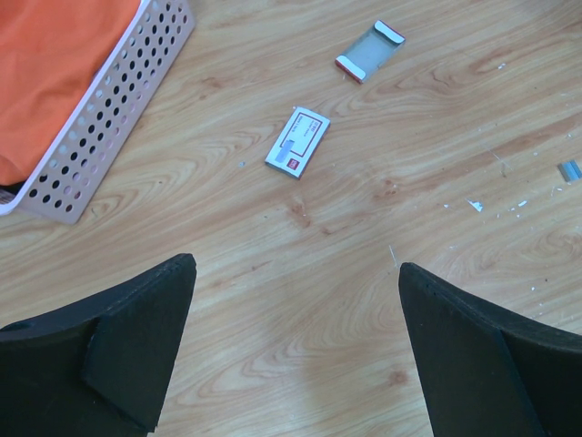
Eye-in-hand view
the small white box at column 292, row 152 real width: 4 centimetres
the basket at column 64, row 182 distance from viewpoint: 32 centimetres
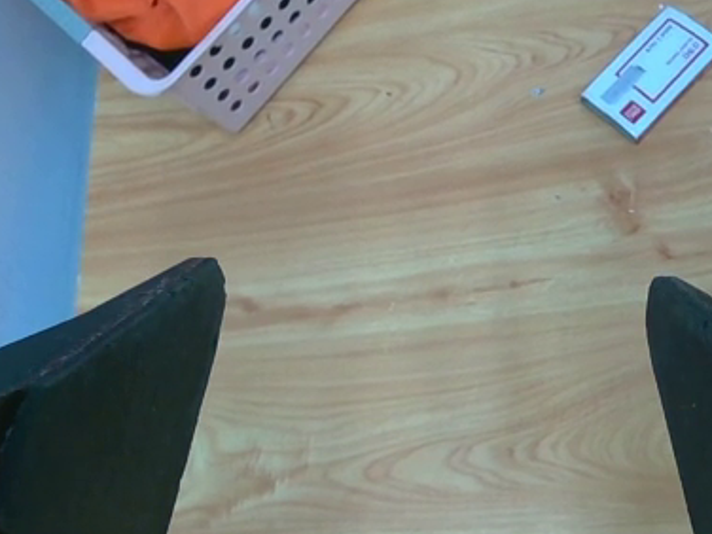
the small white box at column 673, row 50 distance from viewpoint: 38 centimetres
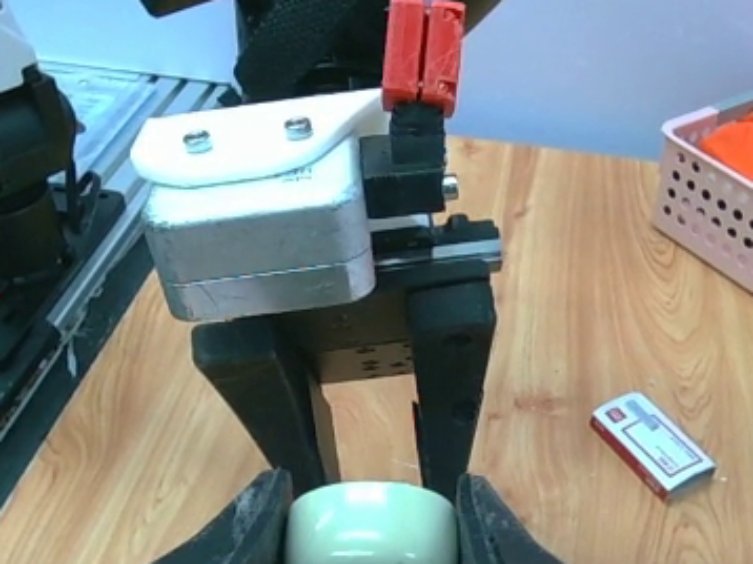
the small white box at column 629, row 421 distance from viewpoint: 49 centimetres
